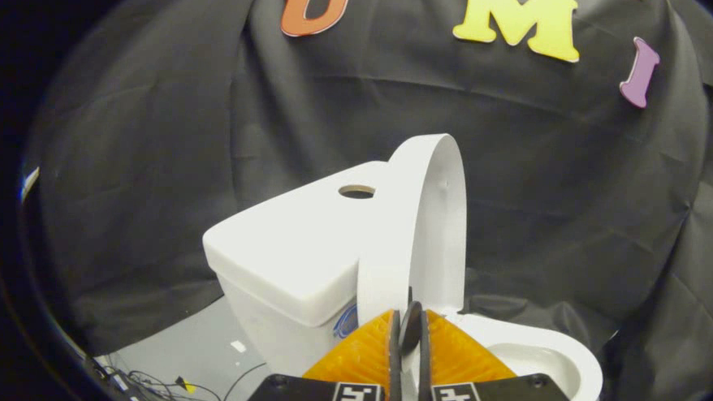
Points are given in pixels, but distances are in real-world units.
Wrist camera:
The distance separating the spot at column 368, row 36 and the spot at column 581, row 184 is roughly 92.7 cm.
The depth of the spot at column 437, row 122 is 76.1 cm.
The distance from the camera to the spot at column 581, row 184 comes out to 62.6 cm.
Taking depth into account, the spot at column 553, row 316 and the spot at column 193, row 260 are 175.9 cm apart.
